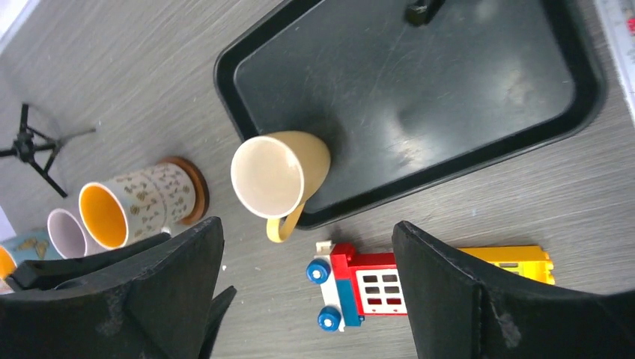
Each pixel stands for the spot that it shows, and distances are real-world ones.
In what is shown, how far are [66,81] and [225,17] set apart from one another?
1.145ft

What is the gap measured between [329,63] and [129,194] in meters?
0.281

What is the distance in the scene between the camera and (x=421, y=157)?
34.7 cm

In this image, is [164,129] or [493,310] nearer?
[493,310]

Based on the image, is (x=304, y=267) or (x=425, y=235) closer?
(x=425, y=235)

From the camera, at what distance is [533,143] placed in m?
0.285

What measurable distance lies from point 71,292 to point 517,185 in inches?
14.08

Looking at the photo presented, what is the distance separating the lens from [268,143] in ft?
1.013

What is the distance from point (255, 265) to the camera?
19.16 inches

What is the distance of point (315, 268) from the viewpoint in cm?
36.9

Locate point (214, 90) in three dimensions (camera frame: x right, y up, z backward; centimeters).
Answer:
(-13.2, 12.5, -43.1)

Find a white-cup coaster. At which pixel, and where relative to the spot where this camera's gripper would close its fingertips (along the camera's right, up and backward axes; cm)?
(198, 187), offset (-16.5, 1.2, -32.6)

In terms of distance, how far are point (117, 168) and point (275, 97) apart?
342mm

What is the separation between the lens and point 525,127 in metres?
0.301

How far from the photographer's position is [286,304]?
1.586ft

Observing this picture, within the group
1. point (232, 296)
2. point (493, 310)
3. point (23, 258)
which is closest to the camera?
point (493, 310)

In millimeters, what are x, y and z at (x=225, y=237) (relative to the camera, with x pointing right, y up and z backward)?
(-134, -83, -495)

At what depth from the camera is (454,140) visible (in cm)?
32.9
